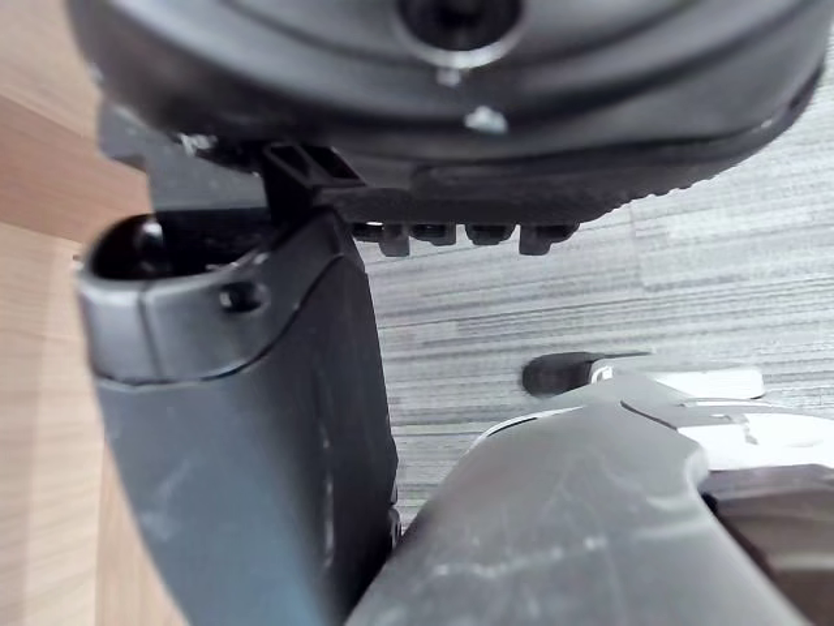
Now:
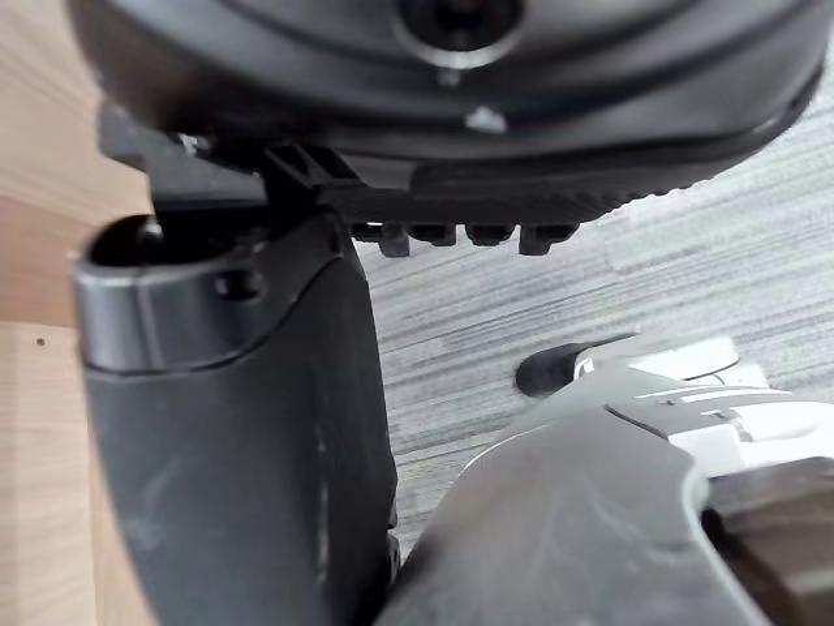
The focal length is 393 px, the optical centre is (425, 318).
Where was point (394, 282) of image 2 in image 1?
[418, 258]
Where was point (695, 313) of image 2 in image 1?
[717, 344]
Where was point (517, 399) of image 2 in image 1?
[520, 396]
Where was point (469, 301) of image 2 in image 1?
[490, 291]
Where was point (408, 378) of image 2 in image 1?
[417, 355]
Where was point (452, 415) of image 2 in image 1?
[454, 399]
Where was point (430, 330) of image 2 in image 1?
[446, 313]
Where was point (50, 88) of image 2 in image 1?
hidden
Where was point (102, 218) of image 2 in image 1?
hidden
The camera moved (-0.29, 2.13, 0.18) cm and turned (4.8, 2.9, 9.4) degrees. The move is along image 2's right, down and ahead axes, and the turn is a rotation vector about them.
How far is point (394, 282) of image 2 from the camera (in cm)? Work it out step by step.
Same point in image 1: (418, 258)
Lens distortion: small
With the camera's turn undone = (418, 258) rotated by (-4.8, -2.9, -9.4) degrees = (391, 295)
Disparity in y = 295 - 282 = 13 px
Pixels from centre = 295 - 318 = -23 px
Depth = (focal length * move down - pixels from centre * move ahead) / disparity = (393 * 2.13 - (-23) * 0.18) / 13 = (837.09 - (-4.14)) / 13 = 841.23 / 13 = 64.7 cm
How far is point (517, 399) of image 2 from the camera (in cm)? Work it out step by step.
Same point in image 1: (520, 396)
Lens distortion: small
With the camera's turn undone = (520, 396) rotated by (-4.8, -2.9, -9.4) degrees = (515, 414)
Disparity in y = 414 - 399 = 15 px
Pixels from centre = 414 - 318 = 96 px
Depth = (focal length * move down - pixels from centre * move ahead) / disparity = (393 * 2.13 - 96 * 0.18) / 15 = (837.09 - 17.28) / 15 = 819.81 / 15 = 54.7 cm
